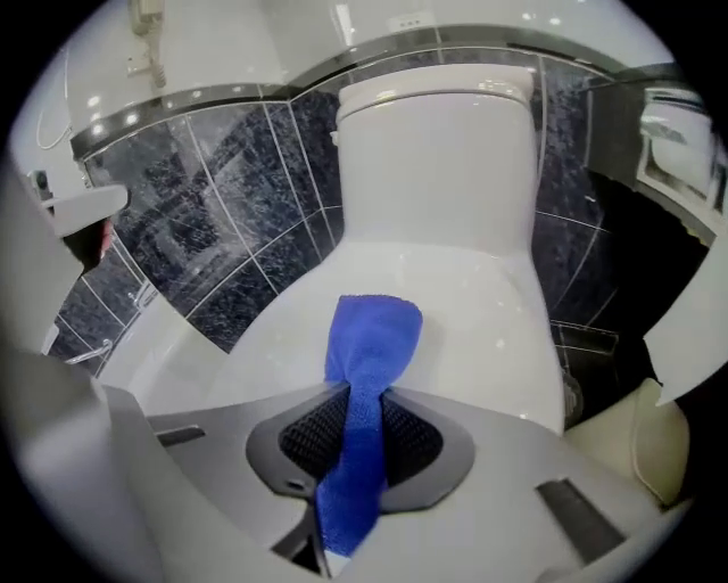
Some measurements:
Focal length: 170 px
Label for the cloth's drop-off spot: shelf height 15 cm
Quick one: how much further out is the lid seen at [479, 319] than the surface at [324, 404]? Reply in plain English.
Depth difference is 90 millimetres.

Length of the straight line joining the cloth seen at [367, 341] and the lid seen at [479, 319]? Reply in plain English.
Roughly 138 millimetres.

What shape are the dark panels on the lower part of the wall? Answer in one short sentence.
The dark wall tiles are rectangular.

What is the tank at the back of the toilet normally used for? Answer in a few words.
Holding water for flushing.

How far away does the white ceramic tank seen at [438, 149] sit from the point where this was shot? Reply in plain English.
That's 204 millimetres.

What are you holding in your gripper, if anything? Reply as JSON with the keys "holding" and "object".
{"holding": true, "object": "blue cloth"}

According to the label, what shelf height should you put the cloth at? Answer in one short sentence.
The label gives a shelf height of 15 cm.

